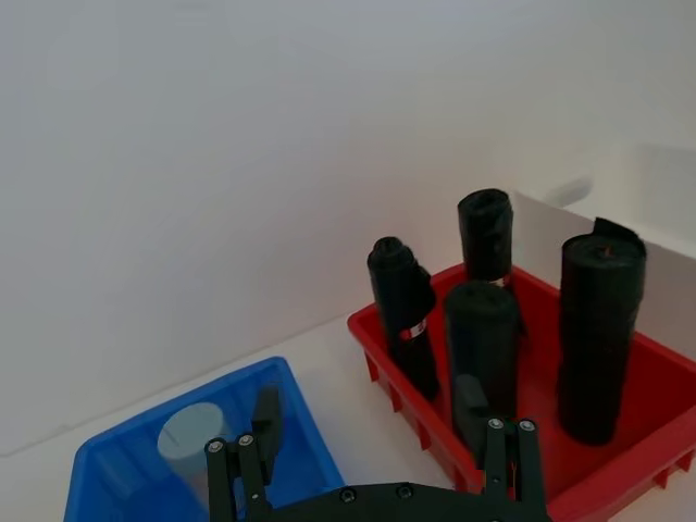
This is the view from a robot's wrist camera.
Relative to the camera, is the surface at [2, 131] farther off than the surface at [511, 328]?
yep

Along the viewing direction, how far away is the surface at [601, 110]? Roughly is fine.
57 cm

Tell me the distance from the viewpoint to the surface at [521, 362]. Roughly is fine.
41 cm

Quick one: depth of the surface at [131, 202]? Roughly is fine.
39 cm

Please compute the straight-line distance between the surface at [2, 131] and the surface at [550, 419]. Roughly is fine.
50 cm

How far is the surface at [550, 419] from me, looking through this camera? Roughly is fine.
35 cm

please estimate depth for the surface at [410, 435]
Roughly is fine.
37 cm

